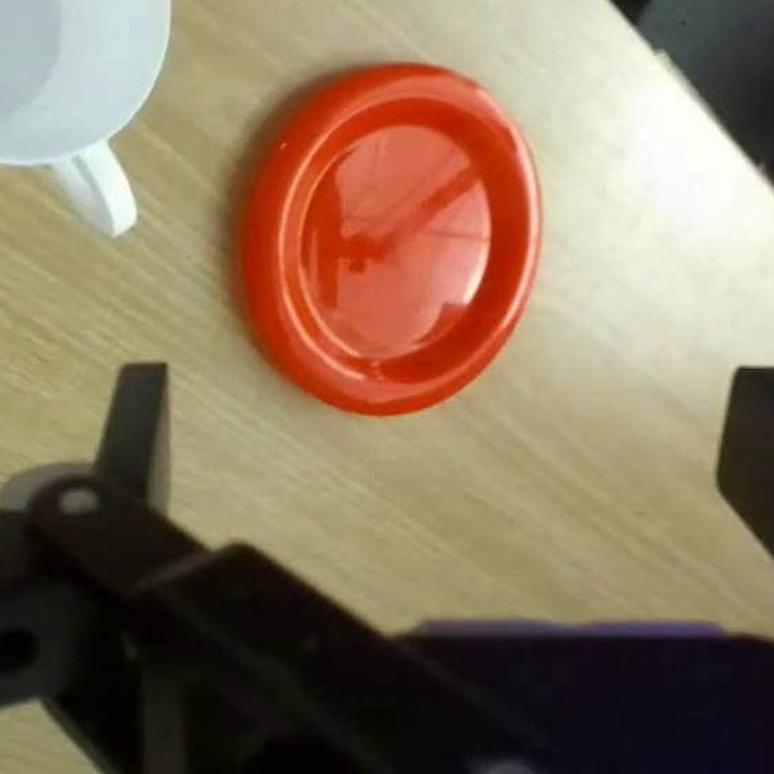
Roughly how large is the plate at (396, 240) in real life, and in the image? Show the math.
True size ≈ 13.0 cm
Opposite edges: (388, 64), (388, 415)
Size in the image = 415 - 64 = 351 px
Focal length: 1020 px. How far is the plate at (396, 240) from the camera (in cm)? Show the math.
Distance = focal length × true size / size in the image = 1020 × 13.0 / 351 = 37.8 cm
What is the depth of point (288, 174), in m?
0.352
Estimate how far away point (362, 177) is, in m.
0.375
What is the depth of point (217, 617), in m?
0.088
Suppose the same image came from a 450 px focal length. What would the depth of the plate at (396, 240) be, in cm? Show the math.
Distance = focal length × true size / size in the image = 450 × 13.0 / 351 = 16.7 cm
